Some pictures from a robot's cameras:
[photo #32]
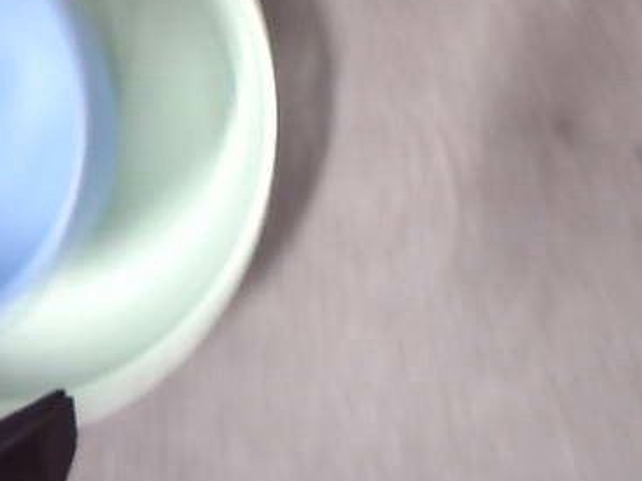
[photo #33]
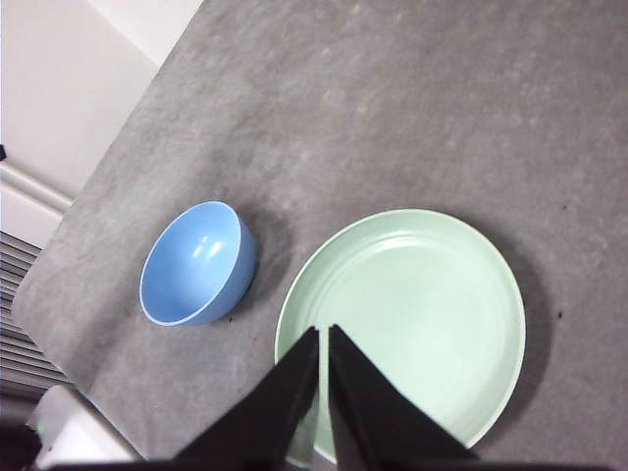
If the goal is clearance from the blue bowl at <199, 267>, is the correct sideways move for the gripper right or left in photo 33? right
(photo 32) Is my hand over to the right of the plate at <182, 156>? yes
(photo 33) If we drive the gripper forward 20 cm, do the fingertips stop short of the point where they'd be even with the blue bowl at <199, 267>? yes
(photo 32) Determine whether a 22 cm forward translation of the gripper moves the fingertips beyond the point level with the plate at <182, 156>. yes
